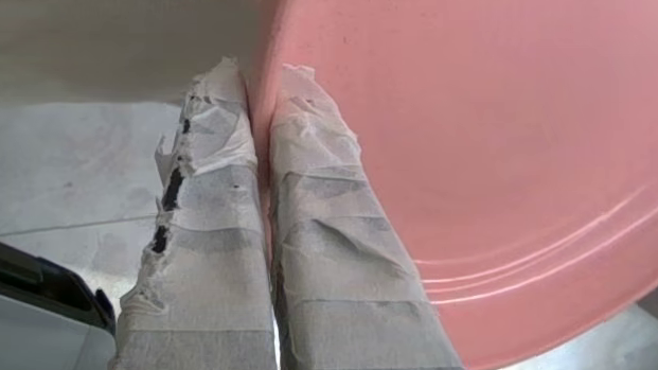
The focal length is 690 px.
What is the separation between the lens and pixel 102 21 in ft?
0.574

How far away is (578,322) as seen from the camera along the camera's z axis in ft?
0.701

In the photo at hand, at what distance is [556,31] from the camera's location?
0.177 meters

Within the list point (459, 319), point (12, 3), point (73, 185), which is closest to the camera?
point (12, 3)

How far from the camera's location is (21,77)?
8.45 inches

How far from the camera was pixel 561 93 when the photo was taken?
190 millimetres

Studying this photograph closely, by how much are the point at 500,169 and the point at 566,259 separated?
41 millimetres

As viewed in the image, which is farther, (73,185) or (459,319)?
(73,185)

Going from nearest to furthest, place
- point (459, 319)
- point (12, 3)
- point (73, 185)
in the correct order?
point (12, 3) → point (459, 319) → point (73, 185)

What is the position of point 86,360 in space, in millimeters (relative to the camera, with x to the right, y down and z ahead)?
(-194, 141, 535)

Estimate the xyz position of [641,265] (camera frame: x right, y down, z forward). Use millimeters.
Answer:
(88, 22, 220)

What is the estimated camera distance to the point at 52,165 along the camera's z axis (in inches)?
27.50

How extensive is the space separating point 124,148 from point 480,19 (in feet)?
2.102

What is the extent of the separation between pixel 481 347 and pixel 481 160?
0.052 m

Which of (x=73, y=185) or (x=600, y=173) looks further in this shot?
(x=73, y=185)

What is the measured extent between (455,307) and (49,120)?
0.578 metres

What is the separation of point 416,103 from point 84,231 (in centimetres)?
67.9

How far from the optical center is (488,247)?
0.203 metres

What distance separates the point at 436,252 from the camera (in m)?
0.193

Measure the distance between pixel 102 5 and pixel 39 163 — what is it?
578 mm

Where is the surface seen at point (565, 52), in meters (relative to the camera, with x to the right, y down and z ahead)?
(0.058, -0.034, 0.183)

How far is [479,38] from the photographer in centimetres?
16.5
